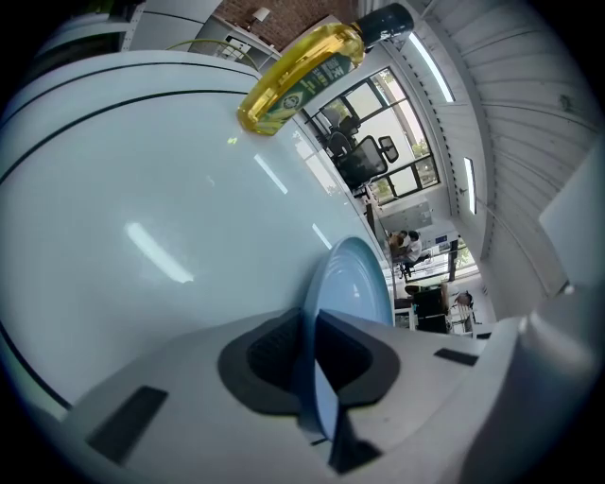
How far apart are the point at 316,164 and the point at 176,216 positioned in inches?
9.83

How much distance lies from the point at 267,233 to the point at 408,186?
5.072 m

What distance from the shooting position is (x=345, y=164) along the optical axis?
1.665m

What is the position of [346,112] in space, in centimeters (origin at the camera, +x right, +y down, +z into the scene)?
(114.9, -341.5, 294.0)

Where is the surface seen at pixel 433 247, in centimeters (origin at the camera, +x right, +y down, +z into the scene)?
(460.2, 23.2, 401.8)

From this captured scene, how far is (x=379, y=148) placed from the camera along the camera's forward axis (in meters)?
1.471

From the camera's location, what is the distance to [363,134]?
125.47 inches

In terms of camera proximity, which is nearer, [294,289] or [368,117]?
[294,289]

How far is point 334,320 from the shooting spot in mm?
83

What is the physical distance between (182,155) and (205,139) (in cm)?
3.0

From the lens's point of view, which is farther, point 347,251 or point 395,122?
point 395,122

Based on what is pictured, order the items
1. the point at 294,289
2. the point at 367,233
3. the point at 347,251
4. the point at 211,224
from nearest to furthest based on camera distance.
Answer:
1. the point at 211,224
2. the point at 294,289
3. the point at 347,251
4. the point at 367,233

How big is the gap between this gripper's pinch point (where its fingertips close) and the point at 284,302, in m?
0.024

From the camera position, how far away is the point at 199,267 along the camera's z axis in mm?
73

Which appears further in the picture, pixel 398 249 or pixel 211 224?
pixel 398 249

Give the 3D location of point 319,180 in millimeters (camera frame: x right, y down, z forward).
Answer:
(30, -109, 245)

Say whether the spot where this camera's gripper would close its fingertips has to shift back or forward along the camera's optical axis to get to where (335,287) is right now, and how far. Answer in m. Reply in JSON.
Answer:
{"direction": "forward", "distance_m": 0.046}

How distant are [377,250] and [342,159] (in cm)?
161.5

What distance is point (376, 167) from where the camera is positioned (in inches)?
63.11

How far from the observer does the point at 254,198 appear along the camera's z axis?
0.121 m

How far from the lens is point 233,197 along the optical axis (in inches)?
4.10

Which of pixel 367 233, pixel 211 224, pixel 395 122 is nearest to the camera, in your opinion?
pixel 211 224

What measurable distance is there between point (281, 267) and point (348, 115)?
4.373 m

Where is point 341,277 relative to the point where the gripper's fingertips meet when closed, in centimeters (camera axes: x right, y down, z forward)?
(4.0, -0.8, 6.0)

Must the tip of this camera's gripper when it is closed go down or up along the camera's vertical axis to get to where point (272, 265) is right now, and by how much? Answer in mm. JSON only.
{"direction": "up", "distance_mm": 33}

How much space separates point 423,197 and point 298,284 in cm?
490.7

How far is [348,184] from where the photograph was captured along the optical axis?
1.831m
